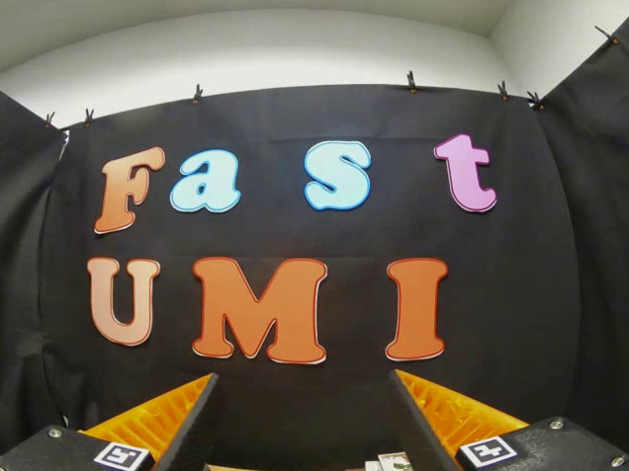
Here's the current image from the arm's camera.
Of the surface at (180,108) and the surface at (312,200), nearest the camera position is the surface at (312,200).
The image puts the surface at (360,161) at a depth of 90.3 cm.
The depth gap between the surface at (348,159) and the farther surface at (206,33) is 87.4 cm.
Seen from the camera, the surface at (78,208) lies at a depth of 102.6 cm.
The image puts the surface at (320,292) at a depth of 81.2 cm.
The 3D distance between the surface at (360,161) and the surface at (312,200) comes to 19.4 cm.
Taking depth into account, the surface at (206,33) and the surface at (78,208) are 171.9 cm apart.
